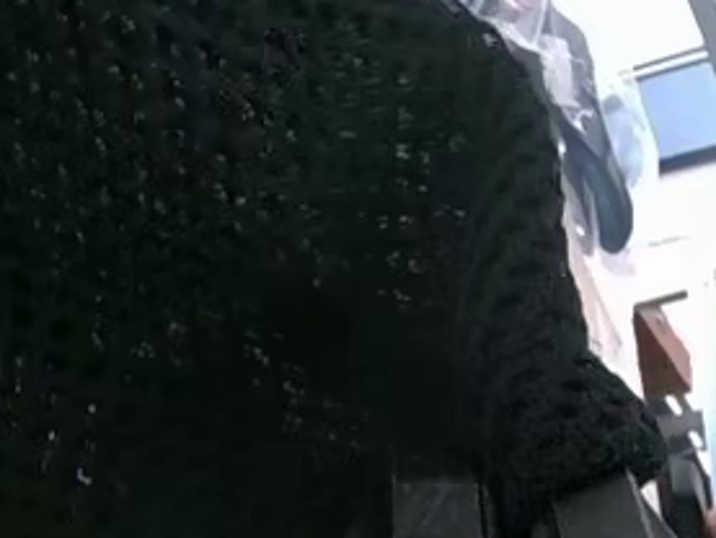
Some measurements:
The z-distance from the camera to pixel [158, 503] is 11 cm.
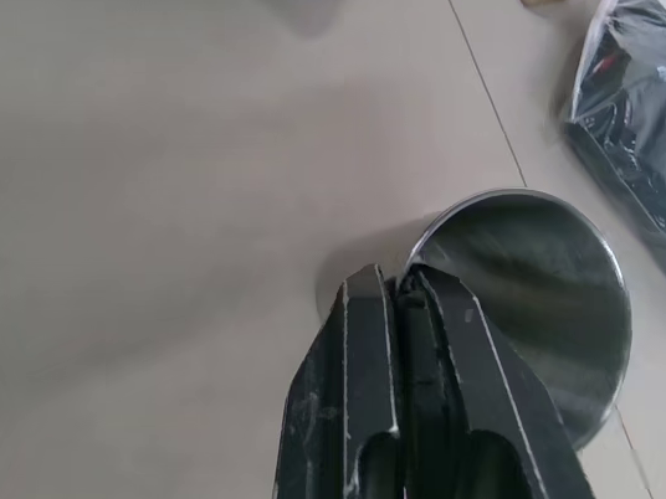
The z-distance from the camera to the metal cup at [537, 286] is 13 cm.
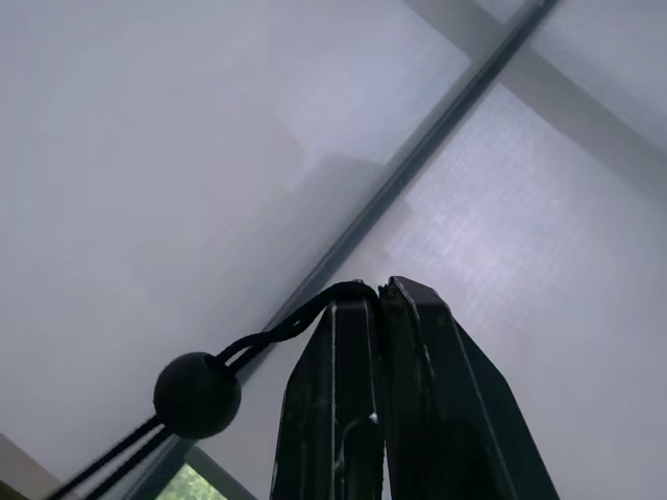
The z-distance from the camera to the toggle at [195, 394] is 9 cm.
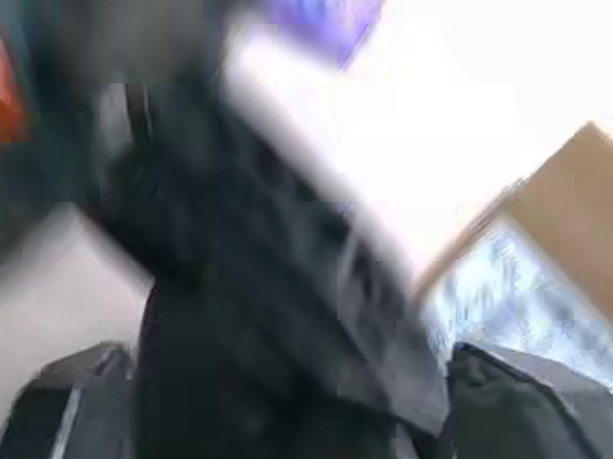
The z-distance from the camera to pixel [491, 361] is 9 cm.
